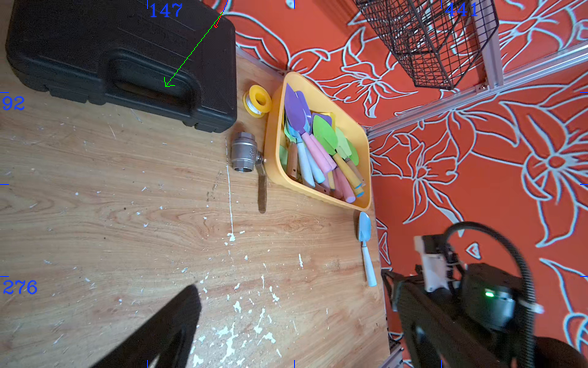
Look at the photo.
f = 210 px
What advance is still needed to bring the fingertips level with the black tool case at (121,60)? about 223 mm
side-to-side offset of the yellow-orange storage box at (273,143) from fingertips left 46 mm
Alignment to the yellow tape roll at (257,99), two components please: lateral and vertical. left 89 mm, then up 26 mm
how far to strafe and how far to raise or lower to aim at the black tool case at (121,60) left 216 mm, then up 94 mm
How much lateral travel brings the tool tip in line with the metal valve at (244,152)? left 94 mm
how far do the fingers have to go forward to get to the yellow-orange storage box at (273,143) about 321 mm
